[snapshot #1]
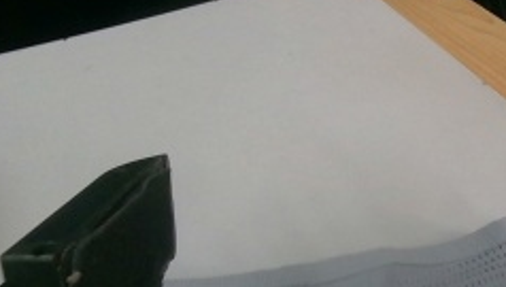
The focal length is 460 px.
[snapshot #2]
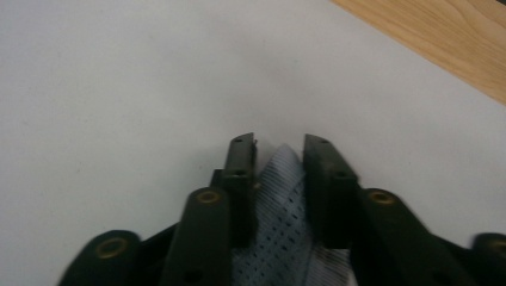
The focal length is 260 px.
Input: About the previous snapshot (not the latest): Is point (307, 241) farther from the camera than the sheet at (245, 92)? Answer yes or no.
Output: no
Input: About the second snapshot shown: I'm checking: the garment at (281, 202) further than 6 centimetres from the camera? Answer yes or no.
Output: yes
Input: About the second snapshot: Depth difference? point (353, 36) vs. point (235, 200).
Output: 6.7 centimetres
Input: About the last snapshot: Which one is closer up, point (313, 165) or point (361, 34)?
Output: point (313, 165)
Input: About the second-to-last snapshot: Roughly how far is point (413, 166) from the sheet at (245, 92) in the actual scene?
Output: 12.5 centimetres
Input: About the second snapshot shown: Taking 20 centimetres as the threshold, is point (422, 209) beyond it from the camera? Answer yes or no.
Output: no
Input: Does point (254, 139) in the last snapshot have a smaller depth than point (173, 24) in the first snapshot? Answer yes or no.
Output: yes
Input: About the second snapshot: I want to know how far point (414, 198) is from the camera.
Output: 11.1 centimetres
